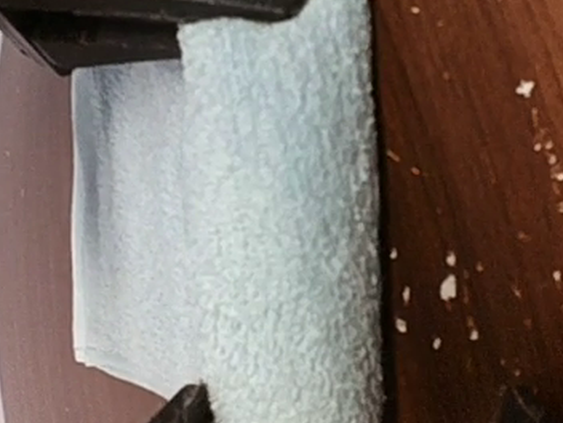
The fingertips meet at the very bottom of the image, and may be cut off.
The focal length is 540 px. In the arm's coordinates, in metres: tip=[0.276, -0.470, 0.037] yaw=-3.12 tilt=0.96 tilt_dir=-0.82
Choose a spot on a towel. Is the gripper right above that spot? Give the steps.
Towel: pixel (227, 175)
Spot straight below the gripper: (377, 410)
Error right in the picture ≈ -0.019 m
Error up in the picture ≈ 0.046 m
Picture right, in the arm's axes = (cos(yaw), sin(yaw)) = (cos(-3.12), sin(-3.12)) = (-1.000, -0.022)
Picture up, in the arm's axes = (-sin(yaw), cos(yaw)) = (0.022, -1.000)
Move = error right * picture right + error up * picture up = -0.019 * (-1.000, -0.022) + 0.046 * (0.022, -1.000) = (0.020, -0.046) m
Target = tip + move = (0.276, -0.470) + (0.020, -0.046) = (0.296, -0.516) m
Distance to move = sqrt(0.020^2 + (-0.046)^2) = 0.050 m
Lined up (within 0.02 m)? 0.050 >= 0.02, so no
